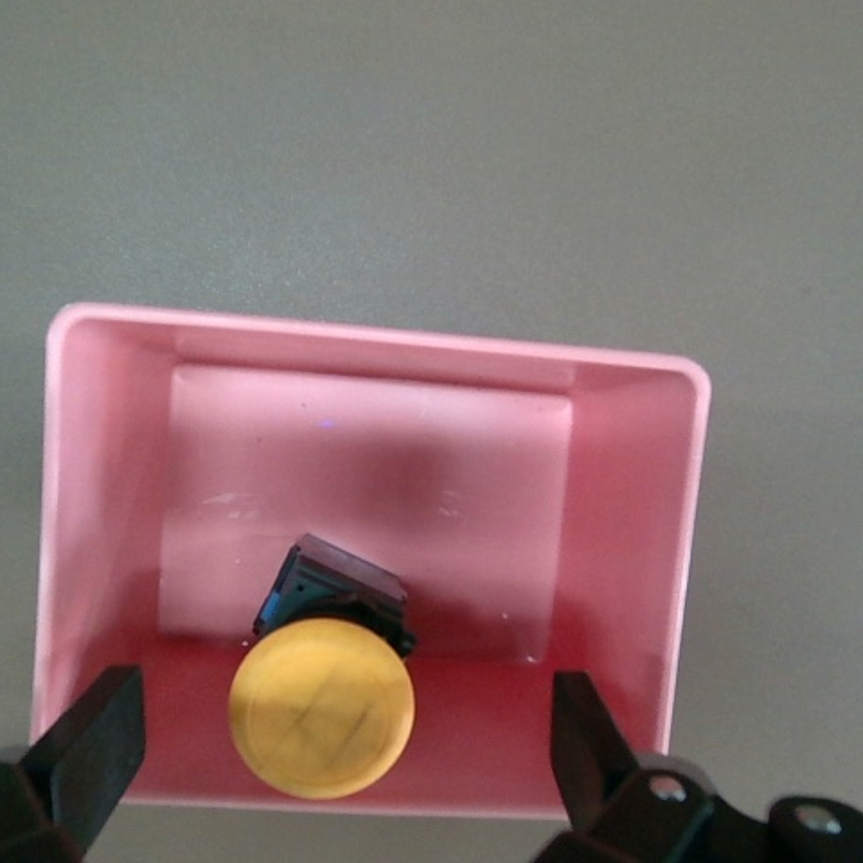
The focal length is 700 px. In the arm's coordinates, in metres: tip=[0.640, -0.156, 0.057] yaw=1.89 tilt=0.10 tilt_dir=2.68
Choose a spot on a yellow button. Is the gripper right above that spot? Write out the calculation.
Yellow button: at (320, 702)
Where the gripper would land: (354, 687)
Gap right in the image ≈ -0.007 m
Gap up in the image ≈ 0.007 m (measured parallel to the ground, though from here the point appears below the landing spot)
Image right, in the arm's axes = (cos(yaw), sin(yaw)) = (cos(1.89), sin(1.89)) = (-0.314, 0.949)
Image up, in the arm's axes = (-sin(yaw), cos(yaw)) = (-0.949, -0.314)
Move = gap right * image right + gap up * image up = -0.007 * (-0.314, 0.949) + 0.007 * (-0.949, -0.314) = (-0.004, -0.009) m
Target = tip + move = (0.640, -0.156) + (-0.004, -0.009) = (0.636, -0.165) m
Distance to move = sqrt((-0.004)^2 + (-0.009)^2) = 0.010 m
Lined up (within 0.02 m)? 0.010 < 0.02, so yes
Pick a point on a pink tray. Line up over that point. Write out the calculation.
Pink tray: at (516, 477)
Where the gripper would land: (354, 687)
Gap right in the image ≈ 0.054 m
Gap up in the image ≈ 0.042 m
Image right, in the arm's axes = (cos(yaw), sin(yaw)) = (cos(1.89), sin(1.89)) = (-0.314, 0.949)
Image up, in the arm's axes = (-sin(yaw), cos(yaw)) = (-0.949, -0.314)
Move = gap right * image right + gap up * image up = 0.054 * (-0.314, 0.949) + 0.042 * (-0.949, -0.314) = (-0.057, 0.038) m
Target = tip + move = (0.640, -0.156) + (-0.057, 0.038) = (0.583, -0.118) m
Distance to move = sqrt((-0.057)^2 + 0.038^2) = 0.069 m
Lined up before the move (within 0.02 m)? 0.069 >= 0.02, so no
